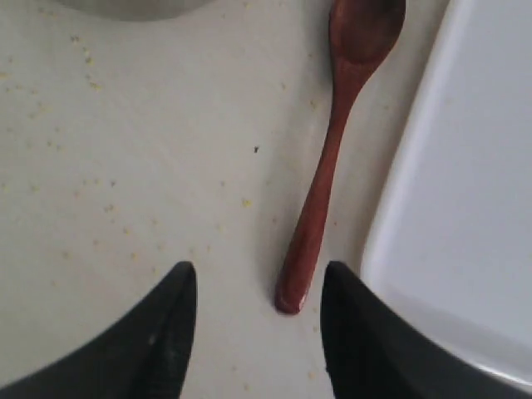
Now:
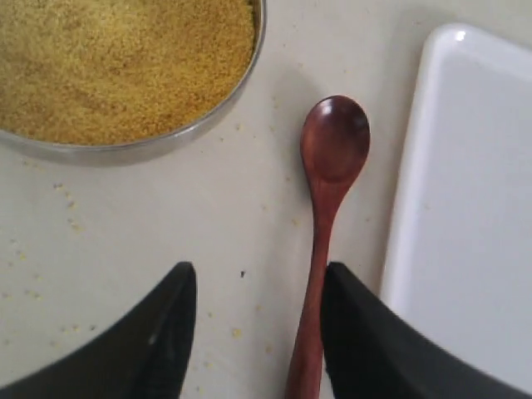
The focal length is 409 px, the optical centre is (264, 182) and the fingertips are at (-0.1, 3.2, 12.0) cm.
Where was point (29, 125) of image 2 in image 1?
out of view
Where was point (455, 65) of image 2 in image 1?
out of view
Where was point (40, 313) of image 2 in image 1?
[63, 165]
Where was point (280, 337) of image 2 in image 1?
[286, 210]
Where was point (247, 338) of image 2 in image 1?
[255, 208]
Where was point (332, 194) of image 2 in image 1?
[355, 77]
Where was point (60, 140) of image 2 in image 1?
out of view
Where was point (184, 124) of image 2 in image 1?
out of view
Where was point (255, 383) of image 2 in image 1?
[260, 247]
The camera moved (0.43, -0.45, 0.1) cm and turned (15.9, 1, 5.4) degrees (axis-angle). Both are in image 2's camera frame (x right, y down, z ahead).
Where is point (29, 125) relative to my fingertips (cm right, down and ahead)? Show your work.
Match in image 1: out of view, so can't triangulate
Estimated depth ≈ 16.0 cm
Right of the camera = (x − centre x) × depth ÷ focal length = (29 − 264) × 16.0 ÷ 409 = -9.2 cm
Down from the camera = (y − centre y) × depth ÷ focal length = (125 − 182) × 16.0 ÷ 409 = -2.2 cm
From the fingertips = (right, down, depth) − fingertips = (-9.2, -2.2, 16.0) − (-0.1, 3.2, 12.0) = (-9.1, -5.4, 4.0) cm
Between the fingers? no
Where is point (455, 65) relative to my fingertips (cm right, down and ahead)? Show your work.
Match in image 1: out of view, so can't triangulate
Estimated depth ≈ 28.3 cm
Right of the camera ≈ 13.1 cm
Down from the camera ≈ -8.0 cm
From the fingertips = (right, down, depth) − fingertips = (13.1, -8.0, 28.3) − (-0.1, 3.2, 12.0) = (13.2, -11.2, 16.3) cm
Between the fingers? no
